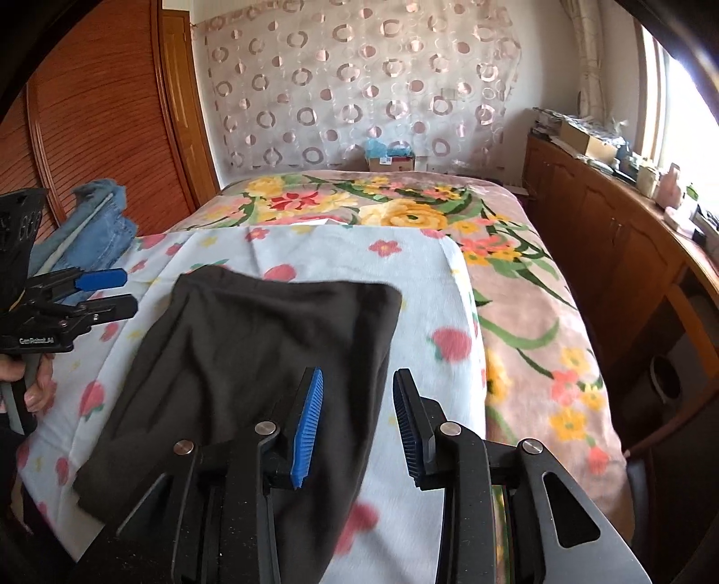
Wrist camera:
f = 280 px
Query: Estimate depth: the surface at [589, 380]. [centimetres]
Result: 46 centimetres
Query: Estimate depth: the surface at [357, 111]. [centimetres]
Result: 171 centimetres
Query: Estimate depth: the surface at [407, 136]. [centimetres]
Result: 181 centimetres
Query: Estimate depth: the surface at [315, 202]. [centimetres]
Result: 116 centimetres
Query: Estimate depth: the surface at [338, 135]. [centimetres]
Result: 184 centimetres
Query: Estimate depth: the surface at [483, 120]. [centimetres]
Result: 159 centimetres
